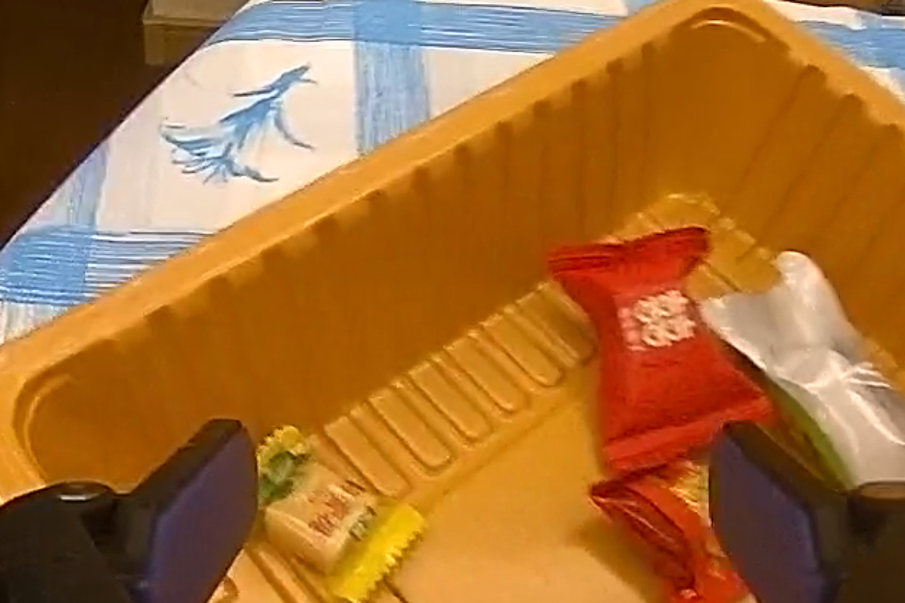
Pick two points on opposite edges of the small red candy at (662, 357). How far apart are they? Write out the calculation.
Real span ≈ 6.4 cm
Edge pixels: (625, 243), (693, 451)
Span in pixels = √((693 − 625)² + (451 − 243)²) = 219 px
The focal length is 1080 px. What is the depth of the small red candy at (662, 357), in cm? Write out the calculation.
Distance = focal length × real span ÷ span in pixels = 1080 × 6.4 ÷ 219 = 31.6 cm
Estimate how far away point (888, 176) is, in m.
0.320
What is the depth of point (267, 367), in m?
0.262
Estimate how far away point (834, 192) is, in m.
0.333
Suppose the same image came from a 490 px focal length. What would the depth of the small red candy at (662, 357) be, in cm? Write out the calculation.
Distance = focal length × real span ÷ span in pixels = 490 × 6.4 ÷ 219 = 14.3 cm
